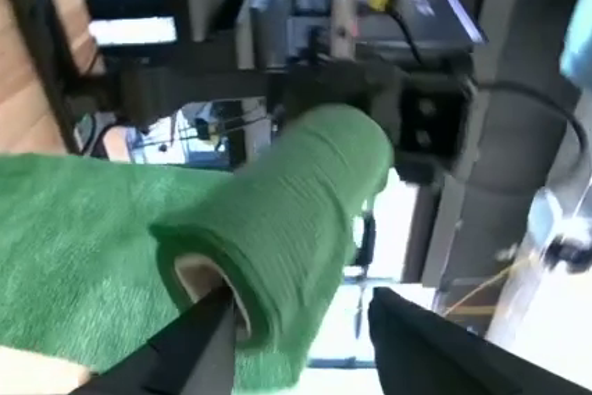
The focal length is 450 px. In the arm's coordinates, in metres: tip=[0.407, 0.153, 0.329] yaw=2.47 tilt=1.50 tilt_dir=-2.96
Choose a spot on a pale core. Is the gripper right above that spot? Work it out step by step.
Pale core: at (204, 270)
Spot straight below the gripper: (284, 305)
Gap right in the image ≈ -0.003 m
Gap up in the image ≈ 0.009 m
Image right, in the arm's axes = (cos(yaw), sin(yaw)) = (cos(2.47), sin(2.47)) = (-0.783, 0.622)
Image up, in the arm's axes = (-sin(yaw), cos(yaw)) = (-0.622, -0.783)
Move = gap right × image right + gap up × image up = -0.003 × (-0.783, 0.622) + 0.009 × (-0.622, -0.783) = (-0.003, -0.009) m
New position = tip + move = (0.407, 0.153) + (-0.003, -0.009) = (0.404, 0.144) m
Length of the move = √((-0.003)² + (-0.009)²) = 0.009 m
Lined up (within 0.02 m)? 0.009 < 0.02, so yes
